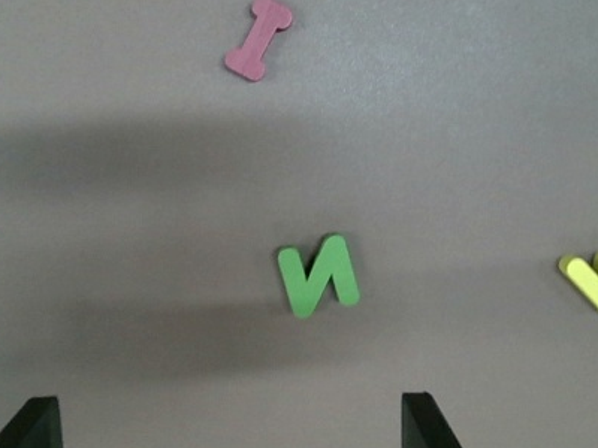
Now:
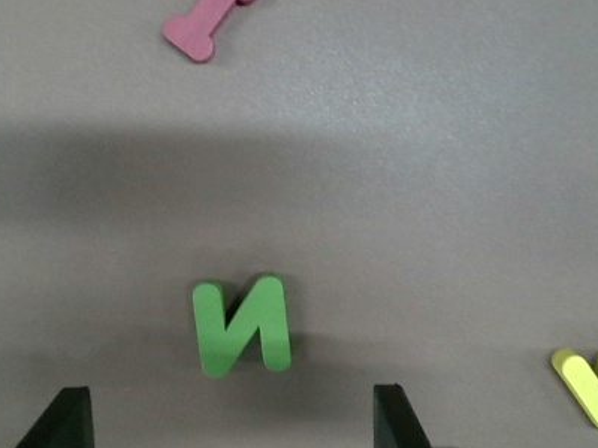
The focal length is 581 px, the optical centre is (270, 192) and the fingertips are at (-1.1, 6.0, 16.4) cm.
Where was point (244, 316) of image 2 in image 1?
[319, 268]
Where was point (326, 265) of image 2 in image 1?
[375, 220]
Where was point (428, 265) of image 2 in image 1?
[453, 207]
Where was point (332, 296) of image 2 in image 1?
[384, 243]
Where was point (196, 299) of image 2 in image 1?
[281, 261]
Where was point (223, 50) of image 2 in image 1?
[271, 67]
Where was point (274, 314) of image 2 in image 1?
[342, 263]
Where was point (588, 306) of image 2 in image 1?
[581, 219]
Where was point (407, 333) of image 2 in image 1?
[444, 262]
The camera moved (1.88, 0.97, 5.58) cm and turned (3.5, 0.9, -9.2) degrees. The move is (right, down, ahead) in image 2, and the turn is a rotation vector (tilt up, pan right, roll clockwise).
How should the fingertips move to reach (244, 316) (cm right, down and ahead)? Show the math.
In image 1: (319, 268)
Lens distortion: small
With the camera's turn undone = (319, 268) rotated by (-3.5, -0.9, 9.2) degrees = (295, 310)
Parallax in x = 295 - 244 = 51 px
Pixels from centre = 295 - 270 = 25 px
Depth = (focal length * move right - pixels from centre * move ahead) / parallax = (581 * 1.88 - 25 * 5.58) / 51 = (1092.28 - 139.5) / 51 = 952.78 / 51 = 18.7 cm
Right of the camera = (x - centre x) * depth / focal length = (244 - 270) * 18.7 / 581 = -0.8 cm
Down from the camera = (y - centre y) * depth / focal length = (316 - 192) * 18.7 / 581 = 4.0 cm
Offset = (right, down, depth) - fingertips = (-0.8, 4.0, 18.7) - (-1.1, 6.0, 16.4) = (0.3, -2.0, 2.3) cm
Would closing now pinch that exact spot? no
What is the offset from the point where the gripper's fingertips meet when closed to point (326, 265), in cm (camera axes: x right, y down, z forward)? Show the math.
In image 1: (375, 220)
Lens distortion: small
With the camera's turn undone = (375, 220) rotated by (-3.5, -0.9, 9.2) degrees = (358, 271)
Parallax in x = 358 - 326 = 32 px
Pixels from centre = 358 - 270 = 88 px
Depth = (focal length * move right - pixels from centre * move ahead) / parallax = (581 * 1.88 - 88 * 5.58) / 32 = (1092.28 - 491.04) / 32 = 601.24 / 32 = 18.8 cm
Right of the camera = (x - centre x) * depth / focal length = (326 - 270) * 18.8 / 581 = 1.8 cm
Down from the camera = (y - centre y) * depth / focal length = (265 - 192) * 18.8 / 581 = 2.4 cm
Offset = (right, down, depth) - fingertips = (1.8, 2.4, 18.8) - (-1.1, 6.0, 16.4) = (2.9, -3.6, 2.4) cm
Would closing now pinch that exact spot? no
